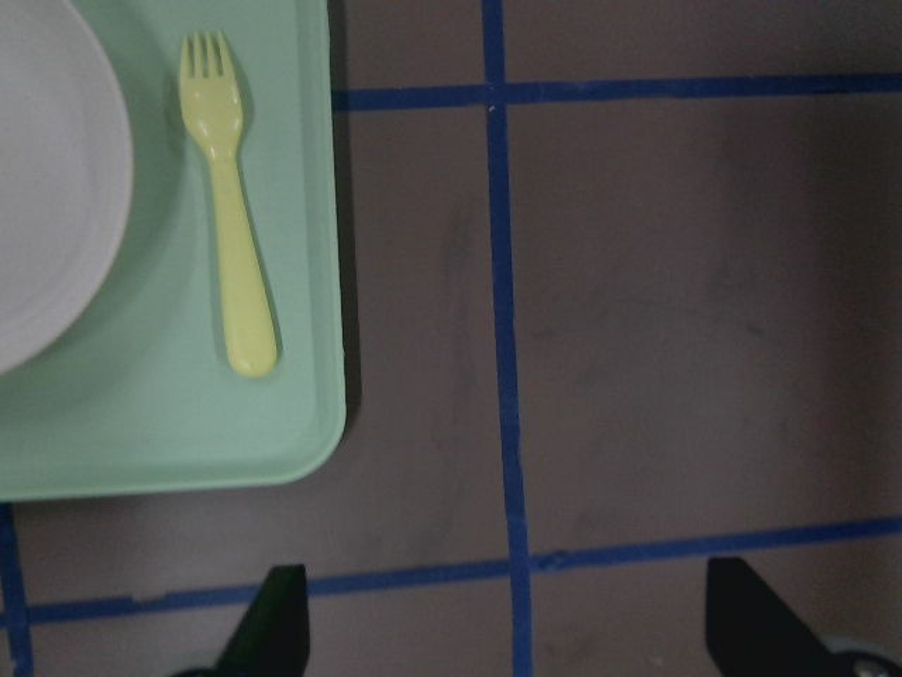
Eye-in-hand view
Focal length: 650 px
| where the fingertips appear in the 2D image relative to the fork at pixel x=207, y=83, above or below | below |
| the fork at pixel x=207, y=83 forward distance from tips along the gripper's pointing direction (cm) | 15.3 |
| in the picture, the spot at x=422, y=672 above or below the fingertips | below |
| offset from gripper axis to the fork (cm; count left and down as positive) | (+12.5, -15.9) |
